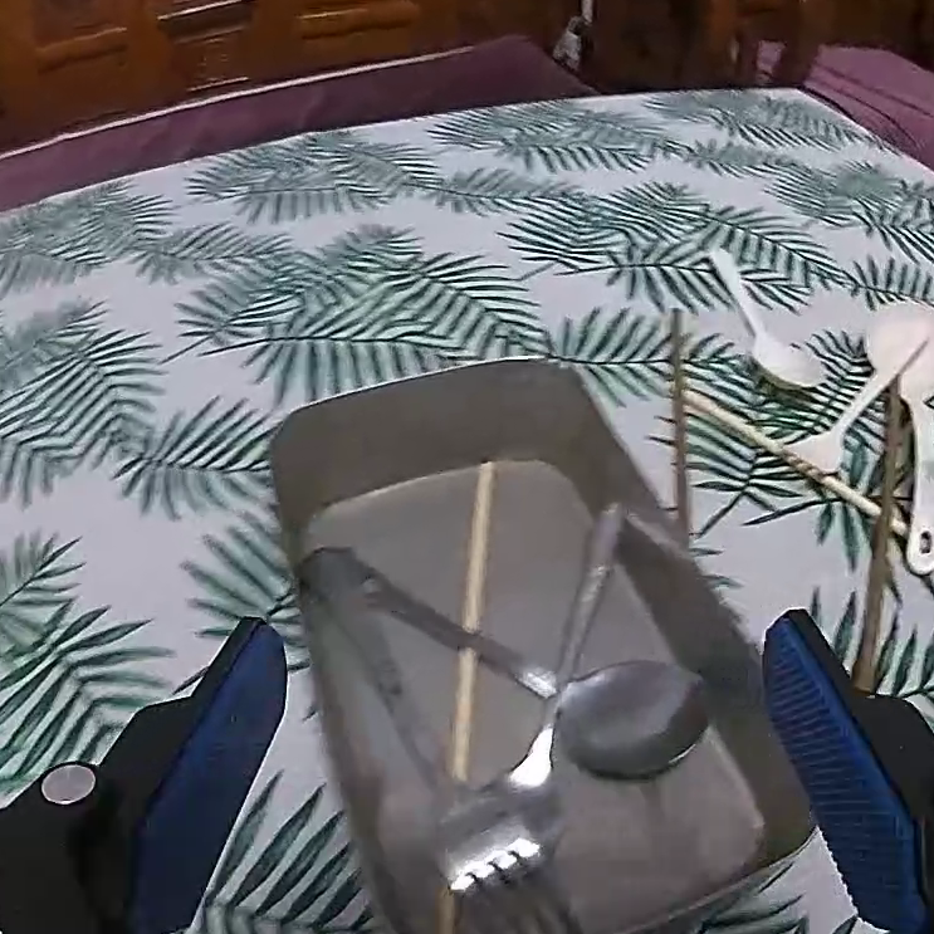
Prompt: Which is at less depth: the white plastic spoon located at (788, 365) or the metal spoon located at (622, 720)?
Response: The metal spoon is nearer.

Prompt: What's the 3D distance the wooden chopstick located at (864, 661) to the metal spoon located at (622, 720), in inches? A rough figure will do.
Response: Estimated: 4 inches.

